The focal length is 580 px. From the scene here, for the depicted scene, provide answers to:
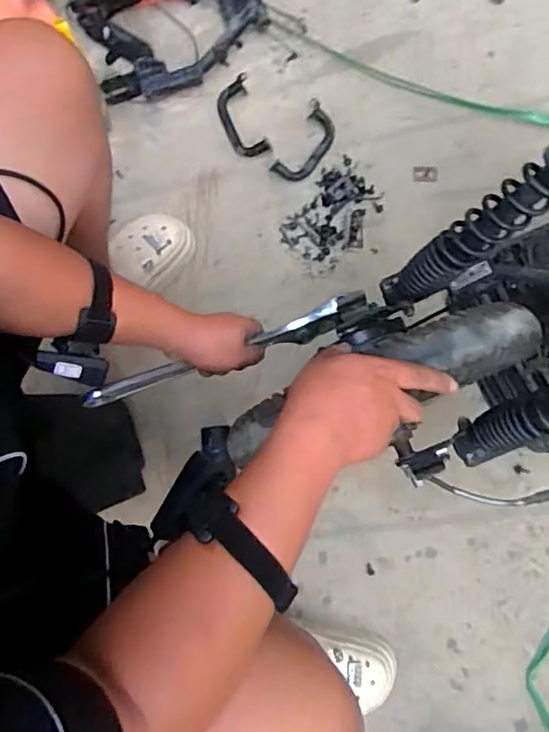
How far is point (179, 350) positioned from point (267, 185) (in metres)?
0.529

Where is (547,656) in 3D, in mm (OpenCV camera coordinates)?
(415, 442, 891)

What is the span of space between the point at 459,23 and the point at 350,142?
0.317 m

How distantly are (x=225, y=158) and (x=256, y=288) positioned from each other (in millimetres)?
251

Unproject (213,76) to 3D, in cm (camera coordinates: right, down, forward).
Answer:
(-11.3, -54.0, 108.6)

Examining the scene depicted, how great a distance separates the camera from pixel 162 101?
108.6 centimetres

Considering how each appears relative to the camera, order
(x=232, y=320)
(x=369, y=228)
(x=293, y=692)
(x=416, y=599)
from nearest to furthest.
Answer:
(x=293, y=692)
(x=232, y=320)
(x=416, y=599)
(x=369, y=228)

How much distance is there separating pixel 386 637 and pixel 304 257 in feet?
2.069

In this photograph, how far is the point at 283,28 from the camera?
109.9cm

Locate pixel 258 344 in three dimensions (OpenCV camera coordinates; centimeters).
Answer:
(-2.0, -2.6, 69.5)

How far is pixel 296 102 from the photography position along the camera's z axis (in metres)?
1.071

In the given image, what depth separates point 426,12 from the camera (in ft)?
3.610

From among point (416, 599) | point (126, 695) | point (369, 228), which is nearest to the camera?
point (126, 695)

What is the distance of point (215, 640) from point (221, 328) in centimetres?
34.2

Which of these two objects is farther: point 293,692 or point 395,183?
point 395,183

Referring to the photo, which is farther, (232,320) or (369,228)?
(369,228)

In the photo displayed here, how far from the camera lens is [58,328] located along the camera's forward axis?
0.533 metres

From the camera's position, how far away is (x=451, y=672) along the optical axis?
2.933ft

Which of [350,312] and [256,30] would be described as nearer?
[350,312]

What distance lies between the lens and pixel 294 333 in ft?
2.371

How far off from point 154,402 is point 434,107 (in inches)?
29.03

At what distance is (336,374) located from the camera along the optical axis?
480mm

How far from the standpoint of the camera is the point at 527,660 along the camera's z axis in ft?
2.907
